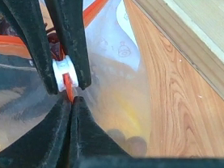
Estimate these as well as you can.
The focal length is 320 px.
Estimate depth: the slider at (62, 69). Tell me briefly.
About 14.1cm.

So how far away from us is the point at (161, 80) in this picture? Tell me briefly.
The depth is 48.0cm.

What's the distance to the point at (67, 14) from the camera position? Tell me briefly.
Depth: 12.4cm.

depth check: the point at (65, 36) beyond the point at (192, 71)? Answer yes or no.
No

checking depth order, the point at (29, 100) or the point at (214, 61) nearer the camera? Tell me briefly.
That would be the point at (29, 100).

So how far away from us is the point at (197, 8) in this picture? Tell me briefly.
Somewhere near 56.6cm.

